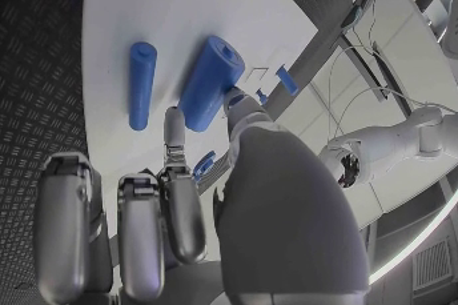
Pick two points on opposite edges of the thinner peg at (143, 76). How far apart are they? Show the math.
Real size ≈ 4.9 cm
Endpoints: (143, 41), (143, 129)
Size in pixels = 129 - 41 = 88 px
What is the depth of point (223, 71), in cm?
11.6
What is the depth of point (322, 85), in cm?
134.3
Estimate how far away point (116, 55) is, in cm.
8.0
